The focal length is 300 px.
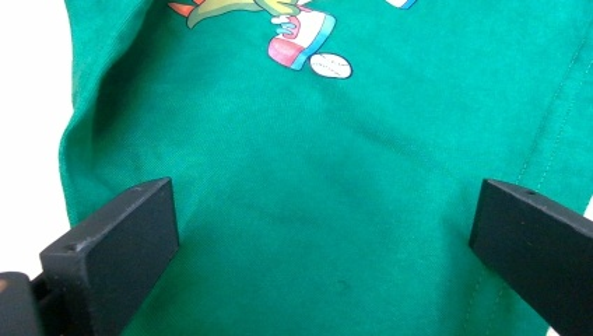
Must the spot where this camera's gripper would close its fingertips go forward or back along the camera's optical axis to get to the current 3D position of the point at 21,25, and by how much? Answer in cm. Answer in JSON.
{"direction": "forward", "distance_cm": 2.8}

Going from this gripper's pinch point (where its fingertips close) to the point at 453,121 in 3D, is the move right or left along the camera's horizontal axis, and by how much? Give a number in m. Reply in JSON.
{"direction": "right", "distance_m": 0.048}

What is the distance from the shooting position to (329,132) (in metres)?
0.104

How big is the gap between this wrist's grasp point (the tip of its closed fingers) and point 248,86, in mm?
47

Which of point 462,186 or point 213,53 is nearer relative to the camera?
point 462,186

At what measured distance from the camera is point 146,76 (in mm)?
117

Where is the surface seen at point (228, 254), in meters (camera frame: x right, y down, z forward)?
(-0.019, 0.024, 0.086)

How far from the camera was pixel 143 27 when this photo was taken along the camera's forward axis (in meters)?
0.127

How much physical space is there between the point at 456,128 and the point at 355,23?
64mm

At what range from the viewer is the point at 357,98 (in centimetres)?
11.3

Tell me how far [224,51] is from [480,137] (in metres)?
0.103

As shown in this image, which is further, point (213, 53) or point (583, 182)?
point (213, 53)

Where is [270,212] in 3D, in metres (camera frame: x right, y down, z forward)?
(-0.008, 0.013, 0.091)

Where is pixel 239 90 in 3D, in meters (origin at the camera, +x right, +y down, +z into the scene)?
(-0.021, -0.029, 0.113)

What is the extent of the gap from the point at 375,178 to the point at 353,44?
0.064 meters

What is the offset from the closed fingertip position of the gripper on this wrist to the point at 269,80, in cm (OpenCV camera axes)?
(-2.0, -4.1, 0.2)

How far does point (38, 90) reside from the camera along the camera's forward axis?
123 mm

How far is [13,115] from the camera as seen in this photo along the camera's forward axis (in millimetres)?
117

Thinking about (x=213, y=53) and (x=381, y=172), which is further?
(x=213, y=53)

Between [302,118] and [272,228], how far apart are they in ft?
0.132

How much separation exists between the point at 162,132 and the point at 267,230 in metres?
0.049

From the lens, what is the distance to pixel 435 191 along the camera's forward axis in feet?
0.315

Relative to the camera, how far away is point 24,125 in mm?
115

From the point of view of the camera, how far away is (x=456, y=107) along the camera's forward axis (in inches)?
4.54

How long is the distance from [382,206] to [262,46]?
3.18 inches
